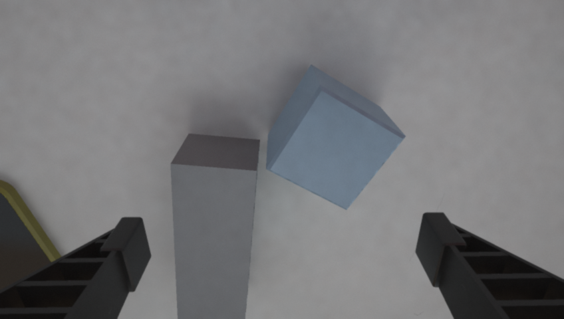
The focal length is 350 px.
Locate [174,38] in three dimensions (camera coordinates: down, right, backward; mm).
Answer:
(-57, -51, -164)

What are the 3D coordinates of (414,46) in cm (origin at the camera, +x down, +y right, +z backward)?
(-5.5, 6.4, -16.7)

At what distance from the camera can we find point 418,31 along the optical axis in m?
0.164

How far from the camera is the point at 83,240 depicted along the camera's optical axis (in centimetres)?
21.6

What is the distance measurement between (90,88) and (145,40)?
1.53 inches

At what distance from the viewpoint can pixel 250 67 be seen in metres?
0.170

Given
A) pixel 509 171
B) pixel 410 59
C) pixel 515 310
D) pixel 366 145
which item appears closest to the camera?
pixel 515 310

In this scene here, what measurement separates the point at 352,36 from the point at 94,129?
0.460 ft

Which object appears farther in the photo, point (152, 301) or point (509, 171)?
point (152, 301)

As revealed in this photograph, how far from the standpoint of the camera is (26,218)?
20.0 centimetres

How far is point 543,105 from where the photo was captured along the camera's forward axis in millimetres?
181

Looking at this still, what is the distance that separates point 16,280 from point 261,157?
177 millimetres

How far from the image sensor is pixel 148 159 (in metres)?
0.192

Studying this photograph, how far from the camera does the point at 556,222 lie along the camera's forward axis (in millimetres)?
215

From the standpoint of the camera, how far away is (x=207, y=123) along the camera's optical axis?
0.600ft

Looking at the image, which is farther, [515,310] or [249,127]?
[249,127]

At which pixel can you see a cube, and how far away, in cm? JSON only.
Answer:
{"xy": [330, 139], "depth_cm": 14.2}

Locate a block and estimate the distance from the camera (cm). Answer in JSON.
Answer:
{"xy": [213, 224], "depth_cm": 16.8}

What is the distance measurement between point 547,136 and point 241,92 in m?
0.167
